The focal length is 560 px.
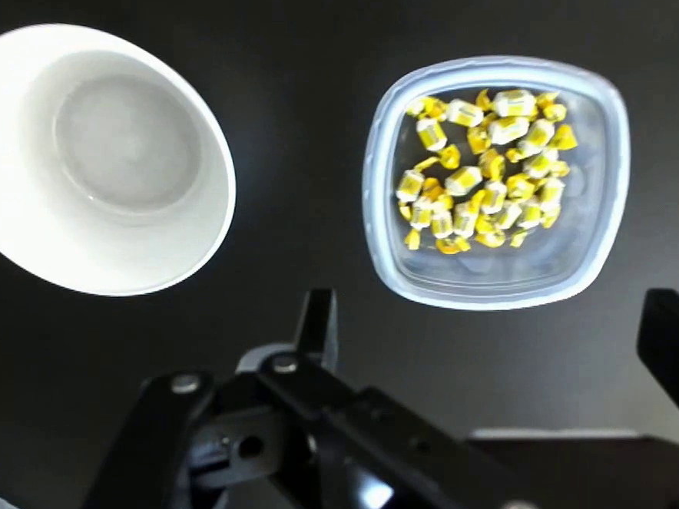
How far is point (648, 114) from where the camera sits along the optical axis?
397 mm

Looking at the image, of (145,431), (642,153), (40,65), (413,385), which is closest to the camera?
(145,431)

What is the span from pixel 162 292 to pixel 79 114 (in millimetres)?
144

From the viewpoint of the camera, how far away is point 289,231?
440 millimetres

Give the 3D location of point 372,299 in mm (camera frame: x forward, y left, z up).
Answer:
(463, -28, -37)

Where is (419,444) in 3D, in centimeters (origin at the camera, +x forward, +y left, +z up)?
(8.5, -1.2, -2.9)

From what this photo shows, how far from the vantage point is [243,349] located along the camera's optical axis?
1.587 feet

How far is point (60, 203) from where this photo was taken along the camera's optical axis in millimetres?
401

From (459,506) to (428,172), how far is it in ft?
1.189

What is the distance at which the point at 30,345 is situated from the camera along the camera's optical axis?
1.586ft

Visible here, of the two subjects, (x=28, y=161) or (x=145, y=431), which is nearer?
(x=145, y=431)

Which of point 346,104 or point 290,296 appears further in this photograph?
point 290,296

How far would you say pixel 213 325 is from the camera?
1.558 ft

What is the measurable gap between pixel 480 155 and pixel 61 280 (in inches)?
11.64

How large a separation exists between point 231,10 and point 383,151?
5.29 inches

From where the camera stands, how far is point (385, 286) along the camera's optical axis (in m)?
0.458

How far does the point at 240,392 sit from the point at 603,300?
422 millimetres

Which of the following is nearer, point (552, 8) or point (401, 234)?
point (552, 8)

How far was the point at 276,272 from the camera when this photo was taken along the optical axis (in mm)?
455

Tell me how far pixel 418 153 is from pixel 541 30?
11.7 centimetres

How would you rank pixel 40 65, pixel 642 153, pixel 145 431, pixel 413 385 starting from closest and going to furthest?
pixel 145 431
pixel 40 65
pixel 642 153
pixel 413 385

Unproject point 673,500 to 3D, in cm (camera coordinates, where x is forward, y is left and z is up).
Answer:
(7.1, -4.4, -3.3)

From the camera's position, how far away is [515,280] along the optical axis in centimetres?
43.7
